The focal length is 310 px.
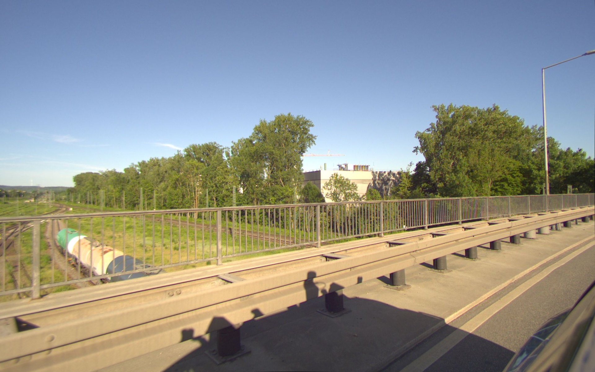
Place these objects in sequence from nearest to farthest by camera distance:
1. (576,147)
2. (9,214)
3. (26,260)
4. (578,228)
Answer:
(9,214) → (578,228) → (26,260) → (576,147)

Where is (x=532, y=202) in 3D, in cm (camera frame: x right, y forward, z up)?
(1260, 1620, -104)

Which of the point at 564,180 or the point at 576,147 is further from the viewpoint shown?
the point at 576,147

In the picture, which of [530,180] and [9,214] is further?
[530,180]

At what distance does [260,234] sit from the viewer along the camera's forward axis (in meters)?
73.2

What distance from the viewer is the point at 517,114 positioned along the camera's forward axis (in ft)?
262

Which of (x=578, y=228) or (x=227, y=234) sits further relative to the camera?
(x=227, y=234)

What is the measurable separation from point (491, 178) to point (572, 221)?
56934mm

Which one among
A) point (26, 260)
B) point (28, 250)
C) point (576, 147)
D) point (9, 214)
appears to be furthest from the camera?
point (576, 147)

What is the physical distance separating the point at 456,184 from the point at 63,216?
6851 cm

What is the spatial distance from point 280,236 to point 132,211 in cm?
6629

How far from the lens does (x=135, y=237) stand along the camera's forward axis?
6708 cm

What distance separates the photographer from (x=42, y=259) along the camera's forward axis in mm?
47654

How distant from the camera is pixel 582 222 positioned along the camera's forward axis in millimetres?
11494

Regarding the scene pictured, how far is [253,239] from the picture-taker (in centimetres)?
6353

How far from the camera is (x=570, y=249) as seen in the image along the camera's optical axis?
7245mm

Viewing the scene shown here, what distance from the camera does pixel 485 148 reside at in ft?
228

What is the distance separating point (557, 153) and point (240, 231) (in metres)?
70.1

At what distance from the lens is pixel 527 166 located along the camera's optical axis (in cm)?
6284

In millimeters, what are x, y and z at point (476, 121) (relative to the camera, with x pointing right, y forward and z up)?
(47408, 79600, 15053)

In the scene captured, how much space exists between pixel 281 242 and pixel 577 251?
5575 centimetres

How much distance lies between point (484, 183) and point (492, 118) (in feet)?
89.3

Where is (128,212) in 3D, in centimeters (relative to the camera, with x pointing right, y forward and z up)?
(-241, 448, -42)
